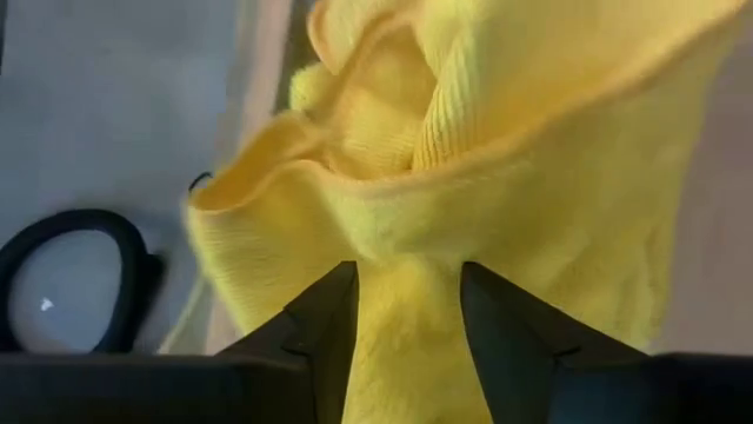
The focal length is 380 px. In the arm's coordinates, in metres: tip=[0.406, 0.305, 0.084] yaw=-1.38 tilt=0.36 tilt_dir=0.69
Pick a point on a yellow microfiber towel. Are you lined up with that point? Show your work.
Yellow microfiber towel: at (482, 139)
Spot straight below the gripper: (417, 274)
Error right in the image ≈ 0.020 m
Error up in the image ≈ 0.041 m
Image right, in the arm's axes = (cos(yaw), sin(yaw)) = (cos(-1.38), sin(-1.38)) = (0.190, -0.982)
Image up, in the arm's axes = (-sin(yaw), cos(yaw)) = (0.982, 0.190)
Move = error right × image right + error up × image up = 0.020 × (0.190, -0.982) + 0.041 × (0.982, 0.190) = (0.044, -0.012) m
Target = tip + move = (0.406, 0.305) + (0.044, -0.012) = (0.450, 0.293) m
Distance to move = √(0.044² + (-0.012)²) = 0.046 m
Lined up (within 0.02 m)? 0.046 ≥ 0.02, so no
